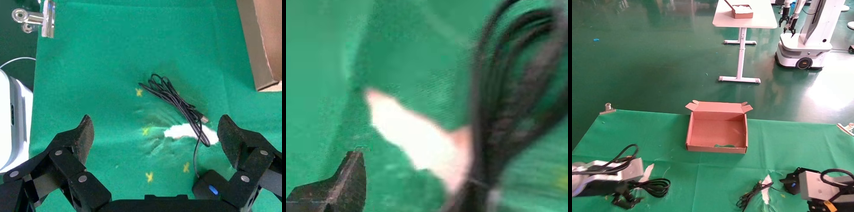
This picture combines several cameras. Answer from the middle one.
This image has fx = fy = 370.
How much distance separates the camera from the spot at pixel (530,4)? Answer in cm. Use a full sentence. Answer: The spot at pixel (530,4) appears at a camera distance of 21.1 centimetres.
How much distance separates the camera from the spot at pixel (450,102)? Answer in cm. Use a full sentence. Answer: The spot at pixel (450,102) appears at a camera distance of 22.6 centimetres.
How much distance separates the camera from the spot at pixel (331,98)? Answer in cm. Use a full sentence. Answer: The spot at pixel (331,98) appears at a camera distance of 25.4 centimetres.
How much distance separates the camera from the spot at pixel (368,158)? Answer in cm. Use a full sentence. Answer: The spot at pixel (368,158) appears at a camera distance of 24.5 centimetres.
How much distance separates the camera from the spot at pixel (487,115)? Answer in cm. Use a full sentence. Answer: The spot at pixel (487,115) appears at a camera distance of 21.4 centimetres.
How much distance separates the camera from the spot at pixel (418,134)? Answer in cm. Use a full sentence. Answer: The spot at pixel (418,134) appears at a camera distance of 23.3 centimetres.
Along the viewing direction, how far away is the spot at pixel (370,173)? Answer in cm. Use a full sentence. Answer: In this image, the depth of the spot at pixel (370,173) is roughly 24.5 centimetres.
What's the length of the vector from the spot at pixel (331,98) to the spot at pixel (450,102)? Answer in cm. Use a full sentence. Answer: As the crow flies, the spot at pixel (331,98) to the spot at pixel (450,102) is 8.2 centimetres.
